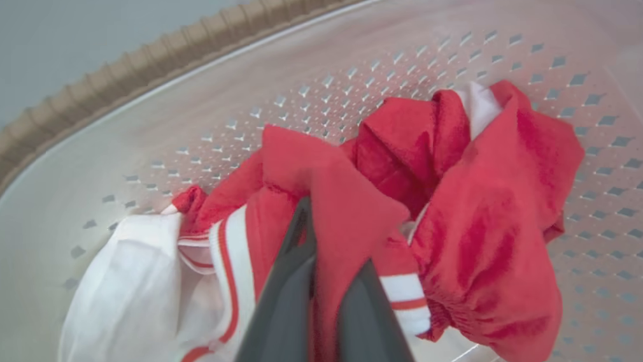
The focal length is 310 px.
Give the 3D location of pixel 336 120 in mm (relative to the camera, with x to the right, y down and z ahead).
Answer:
(9, -35, 178)

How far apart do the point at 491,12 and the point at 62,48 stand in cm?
33.1

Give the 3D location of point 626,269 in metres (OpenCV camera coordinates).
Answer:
(0.171, 0.050, 0.161)

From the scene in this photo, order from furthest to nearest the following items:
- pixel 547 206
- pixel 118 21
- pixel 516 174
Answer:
pixel 118 21 > pixel 547 206 > pixel 516 174

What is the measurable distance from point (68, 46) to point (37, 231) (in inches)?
9.37

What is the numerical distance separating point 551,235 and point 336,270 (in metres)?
0.193

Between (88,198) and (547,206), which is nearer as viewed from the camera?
(88,198)

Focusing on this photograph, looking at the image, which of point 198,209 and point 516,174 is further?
point 198,209

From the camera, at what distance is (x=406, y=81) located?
6.78 inches

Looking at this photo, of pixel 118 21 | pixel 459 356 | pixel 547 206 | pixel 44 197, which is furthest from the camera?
pixel 118 21

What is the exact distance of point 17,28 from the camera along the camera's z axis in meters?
0.267

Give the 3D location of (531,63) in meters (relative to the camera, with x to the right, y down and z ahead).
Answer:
(0.109, -0.061, 0.155)

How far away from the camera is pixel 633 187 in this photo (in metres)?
0.148

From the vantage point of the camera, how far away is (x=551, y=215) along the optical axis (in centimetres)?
16.0

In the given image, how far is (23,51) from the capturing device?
265 mm

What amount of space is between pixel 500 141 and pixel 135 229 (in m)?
0.175

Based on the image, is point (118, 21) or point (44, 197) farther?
point (118, 21)

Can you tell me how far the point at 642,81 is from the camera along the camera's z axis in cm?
12.4

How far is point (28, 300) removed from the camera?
11.2 centimetres

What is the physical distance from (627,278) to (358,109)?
0.179 m

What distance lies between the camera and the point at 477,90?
171 millimetres

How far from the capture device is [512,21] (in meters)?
0.140

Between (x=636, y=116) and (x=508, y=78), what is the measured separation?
61 millimetres
